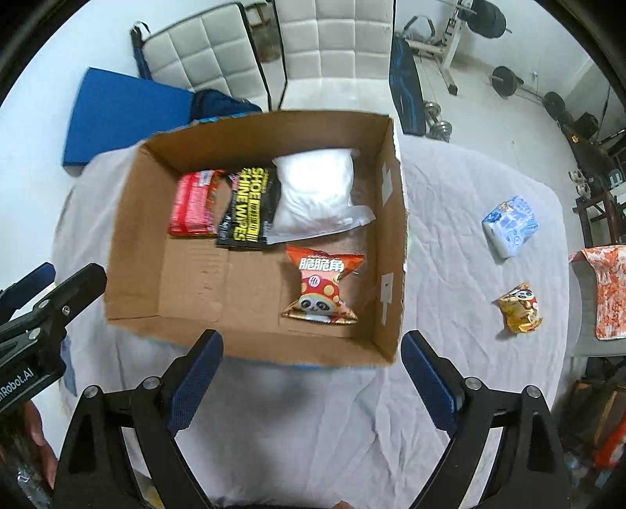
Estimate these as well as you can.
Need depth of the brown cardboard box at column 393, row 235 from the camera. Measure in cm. around 22.1 centimetres
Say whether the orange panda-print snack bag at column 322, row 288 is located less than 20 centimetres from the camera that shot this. no
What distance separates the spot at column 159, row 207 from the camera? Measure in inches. around 11.9 inches
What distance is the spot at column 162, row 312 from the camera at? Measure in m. around 0.306 metres
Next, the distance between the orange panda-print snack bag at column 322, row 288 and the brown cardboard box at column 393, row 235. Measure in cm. around 8.6 centimetres
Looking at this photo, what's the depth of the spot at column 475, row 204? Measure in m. around 0.291 metres
